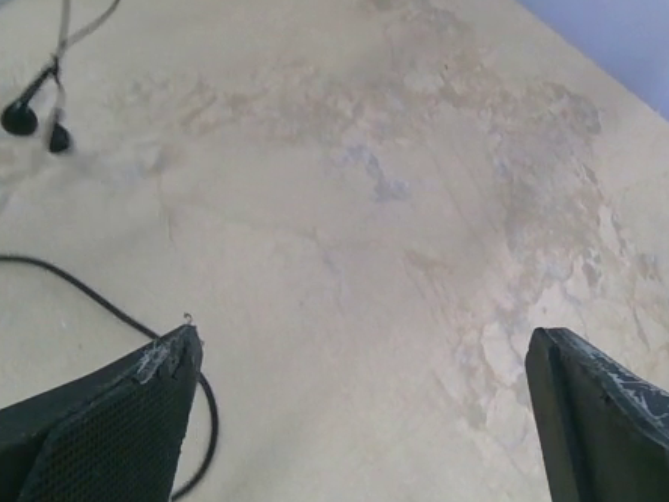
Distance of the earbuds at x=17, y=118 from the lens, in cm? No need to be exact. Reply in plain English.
The distance from the camera to the earbuds at x=17, y=118 is 40 cm.

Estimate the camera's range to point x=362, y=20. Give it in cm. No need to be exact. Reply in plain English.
Along the camera's viewing axis, point x=362, y=20 is 57 cm out.

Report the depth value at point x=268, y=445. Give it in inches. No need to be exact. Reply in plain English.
Seen from the camera, point x=268, y=445 lies at a depth of 13 in.

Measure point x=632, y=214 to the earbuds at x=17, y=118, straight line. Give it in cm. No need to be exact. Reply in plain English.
The distance from point x=632, y=214 to the earbuds at x=17, y=118 is 47 cm.

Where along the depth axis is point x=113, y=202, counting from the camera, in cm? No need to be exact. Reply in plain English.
From the lens, point x=113, y=202 is about 39 cm away.

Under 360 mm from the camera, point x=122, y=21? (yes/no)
no

